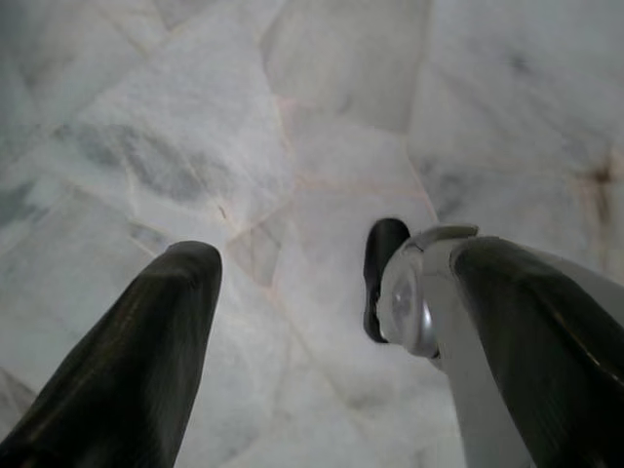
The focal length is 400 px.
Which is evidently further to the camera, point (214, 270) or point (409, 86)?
point (409, 86)

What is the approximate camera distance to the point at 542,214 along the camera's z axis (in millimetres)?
602

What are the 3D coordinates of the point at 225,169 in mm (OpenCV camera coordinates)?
(-141, -101, 624)

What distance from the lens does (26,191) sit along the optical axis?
0.645m

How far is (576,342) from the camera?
0.060 m

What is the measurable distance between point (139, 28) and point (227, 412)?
0.631 m

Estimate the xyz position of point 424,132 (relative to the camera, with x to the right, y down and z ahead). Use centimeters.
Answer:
(16.7, -15.5, 60.4)

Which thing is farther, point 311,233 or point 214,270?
point 311,233

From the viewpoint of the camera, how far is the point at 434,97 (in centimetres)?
60.2

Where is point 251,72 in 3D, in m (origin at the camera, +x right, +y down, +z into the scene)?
(-0.100, -0.249, 0.613)

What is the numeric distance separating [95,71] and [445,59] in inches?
21.67

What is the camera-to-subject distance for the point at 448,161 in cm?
60.5

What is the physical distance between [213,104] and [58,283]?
388mm

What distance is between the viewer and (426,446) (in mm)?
632

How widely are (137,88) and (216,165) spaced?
17.7 centimetres

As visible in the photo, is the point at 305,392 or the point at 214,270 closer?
the point at 214,270

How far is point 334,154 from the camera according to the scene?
24.08 inches

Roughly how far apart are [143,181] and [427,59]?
48.2 cm

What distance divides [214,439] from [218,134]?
1.622 feet

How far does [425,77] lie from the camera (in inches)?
23.67

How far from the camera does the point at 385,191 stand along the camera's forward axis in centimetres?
61.1
